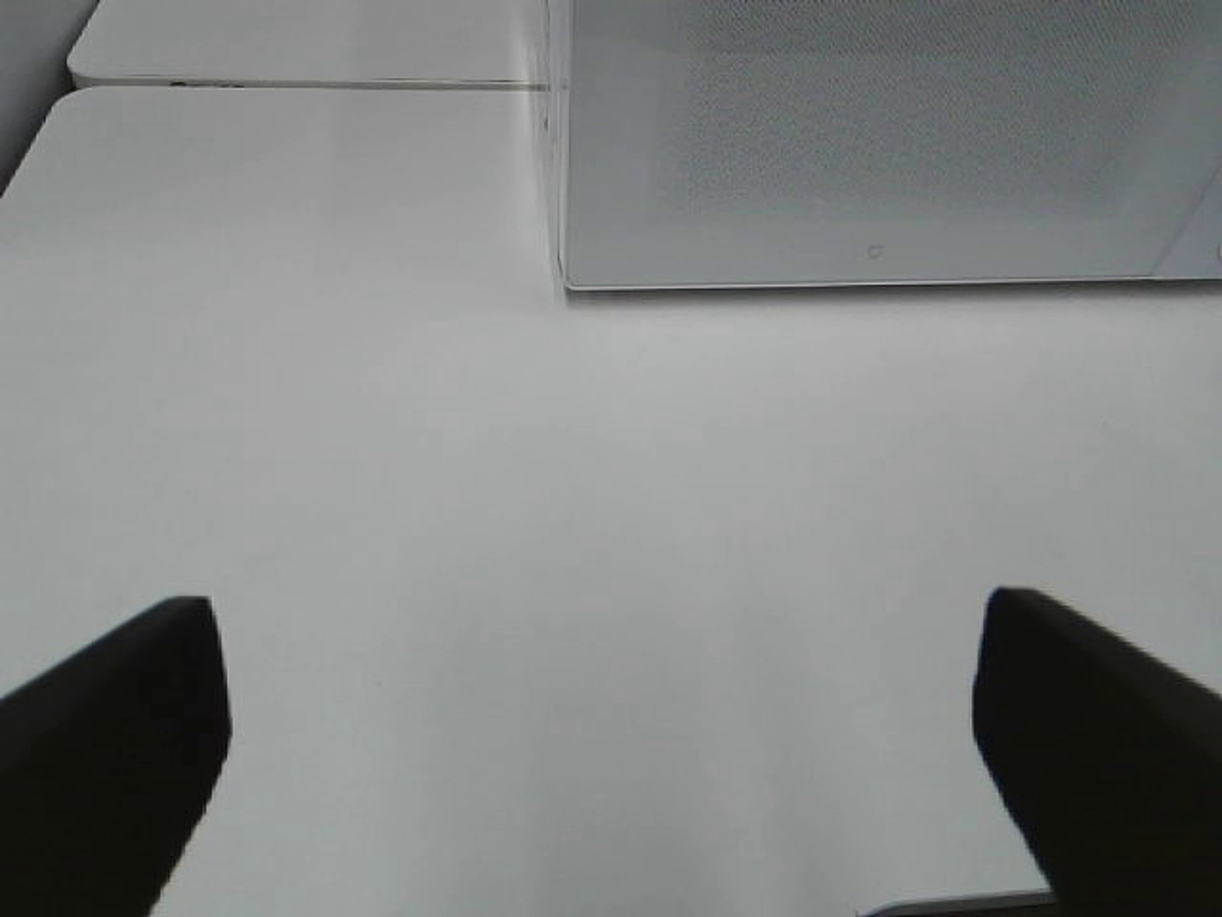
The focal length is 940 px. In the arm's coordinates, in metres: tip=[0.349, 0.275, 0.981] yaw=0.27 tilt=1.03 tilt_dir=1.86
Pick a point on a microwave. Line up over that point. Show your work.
Microwave: pixel (900, 142)
Where the gripper would land: below the image
Gap right in the image ≈ 0.145 m
Gap up in the image ≈ 0.346 m
Image right, in the arm's axes = (cos(yaw), sin(yaw)) = (cos(0.27), sin(0.27)) = (0.964, 0.267)
Image up, in the arm's axes = (-sin(yaw), cos(yaw)) = (-0.267, 0.964)
Move = gap right × image right + gap up × image up = 0.145 × (0.964, 0.267) + 0.346 × (-0.267, 0.964) = (0.047, 0.372) m
Goal = tip + move = (0.349, 0.275) + (0.047, 0.372) = (0.396, 0.647) m
Length of the move = √(0.047² + 0.372²) = 0.375 m
Lined up to begin with (within 0.02 m)? 0.375 ≥ 0.02, so no
